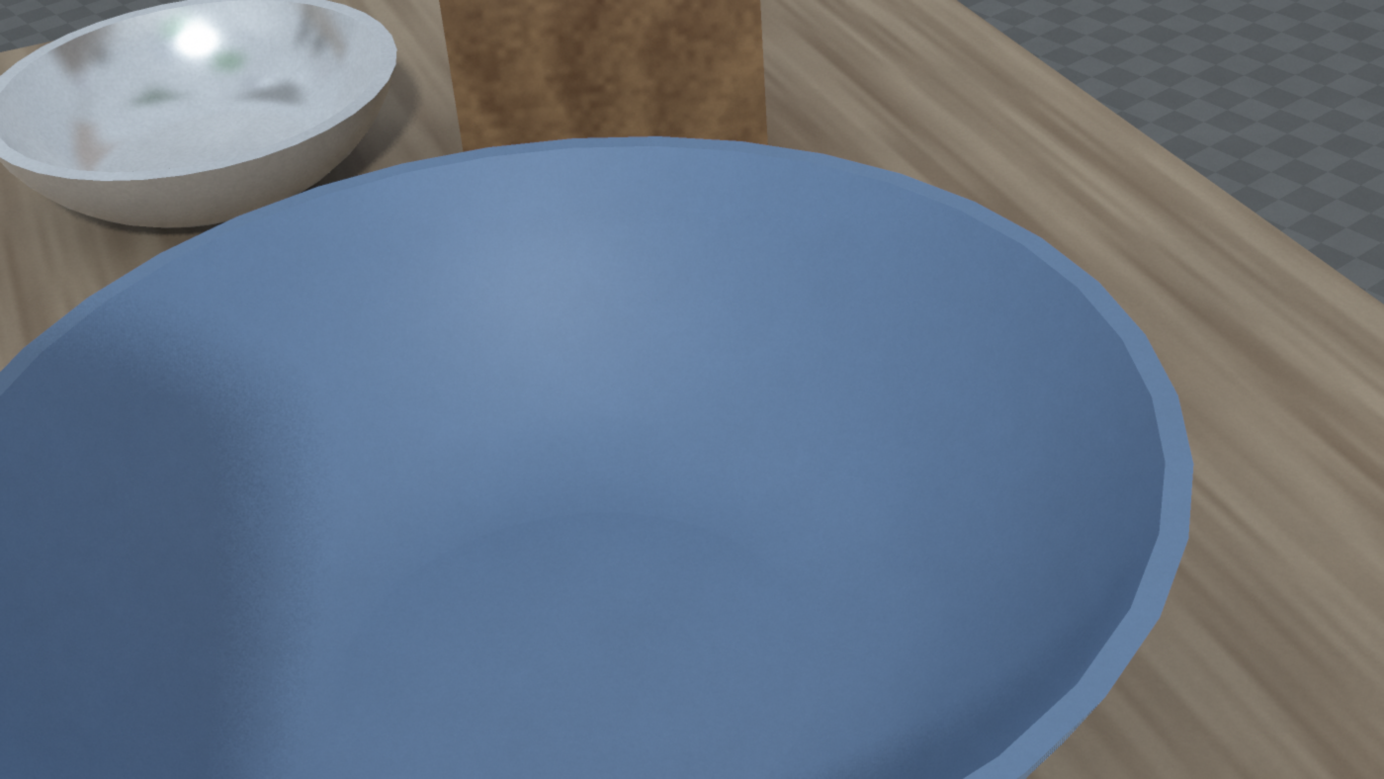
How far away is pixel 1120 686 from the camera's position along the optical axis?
0.759 ft

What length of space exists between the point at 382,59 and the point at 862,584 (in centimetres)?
15.9

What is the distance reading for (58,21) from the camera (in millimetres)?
2046

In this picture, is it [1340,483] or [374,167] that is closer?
[1340,483]

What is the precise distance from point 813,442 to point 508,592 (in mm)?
48

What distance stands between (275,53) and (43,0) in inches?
74.03

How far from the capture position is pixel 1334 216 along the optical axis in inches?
59.95

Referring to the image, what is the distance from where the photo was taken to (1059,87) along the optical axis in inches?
14.41

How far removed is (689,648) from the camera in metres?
0.237

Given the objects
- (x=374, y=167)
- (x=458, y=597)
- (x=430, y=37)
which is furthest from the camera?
(x=430, y=37)

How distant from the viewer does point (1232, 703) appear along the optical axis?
0.228 metres

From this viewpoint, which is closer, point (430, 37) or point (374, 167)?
point (374, 167)

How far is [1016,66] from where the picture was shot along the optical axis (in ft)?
1.230

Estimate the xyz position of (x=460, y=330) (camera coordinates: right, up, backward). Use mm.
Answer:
(-34, 9, -271)

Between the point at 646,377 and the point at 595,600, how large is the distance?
0.039m

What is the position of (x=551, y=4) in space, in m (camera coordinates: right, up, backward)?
(-0.024, 0.065, -0.312)

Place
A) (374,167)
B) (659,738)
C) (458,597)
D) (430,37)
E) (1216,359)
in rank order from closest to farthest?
(659,738) → (458,597) → (1216,359) → (374,167) → (430,37)

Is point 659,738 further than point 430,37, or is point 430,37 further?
point 430,37

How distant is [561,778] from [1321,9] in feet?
5.905

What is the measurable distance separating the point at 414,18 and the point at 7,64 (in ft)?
0.298

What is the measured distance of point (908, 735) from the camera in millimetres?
216

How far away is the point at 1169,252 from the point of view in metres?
0.313

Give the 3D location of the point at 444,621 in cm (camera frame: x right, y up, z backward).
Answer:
(-3.3, -3.1, -24.4)
